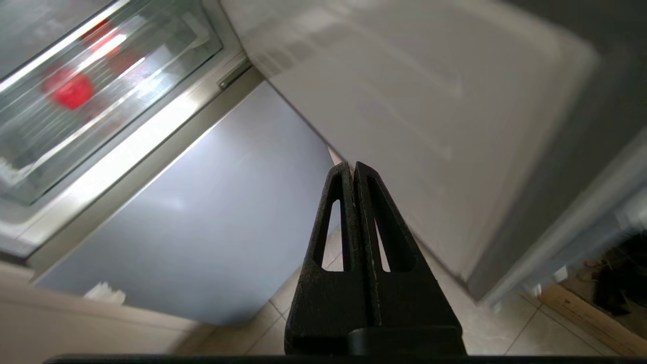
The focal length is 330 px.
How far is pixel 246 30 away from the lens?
0.561 m

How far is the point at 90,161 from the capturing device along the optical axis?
1.928 feet

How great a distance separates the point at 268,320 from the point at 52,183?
0.853 m

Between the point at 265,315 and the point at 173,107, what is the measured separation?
34.10 inches

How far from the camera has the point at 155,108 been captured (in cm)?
62.0

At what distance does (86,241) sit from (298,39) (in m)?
0.505

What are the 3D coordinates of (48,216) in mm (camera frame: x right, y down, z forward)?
(-483, 61, 566)

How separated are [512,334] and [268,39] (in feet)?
3.495

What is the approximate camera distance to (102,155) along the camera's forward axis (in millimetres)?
590

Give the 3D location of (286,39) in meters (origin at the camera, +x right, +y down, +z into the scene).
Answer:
(-0.053, -0.197, 0.452)

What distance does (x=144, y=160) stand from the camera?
633 mm

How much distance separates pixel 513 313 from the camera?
101.1cm

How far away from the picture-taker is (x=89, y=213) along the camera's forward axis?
59.6 centimetres

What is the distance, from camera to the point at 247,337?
46.77 inches

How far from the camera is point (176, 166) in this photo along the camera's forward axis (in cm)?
62.1

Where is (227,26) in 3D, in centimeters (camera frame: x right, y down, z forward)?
(-18.4, -29.3, 61.5)
